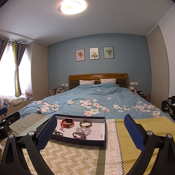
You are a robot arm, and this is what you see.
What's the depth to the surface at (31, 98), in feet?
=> ~7.1 ft.
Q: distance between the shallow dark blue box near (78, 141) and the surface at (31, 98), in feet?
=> ~8.4 ft.
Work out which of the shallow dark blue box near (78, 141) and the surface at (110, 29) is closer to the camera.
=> The shallow dark blue box near (78, 141).
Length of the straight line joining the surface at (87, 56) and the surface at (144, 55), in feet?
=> ~6.1 ft.
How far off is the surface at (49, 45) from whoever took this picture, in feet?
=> ~9.2 ft.
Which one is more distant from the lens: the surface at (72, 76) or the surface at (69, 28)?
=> The surface at (72, 76).
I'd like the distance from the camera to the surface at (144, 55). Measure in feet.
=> ~6.6 ft.
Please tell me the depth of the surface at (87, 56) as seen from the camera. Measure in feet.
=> ~8.2 ft.
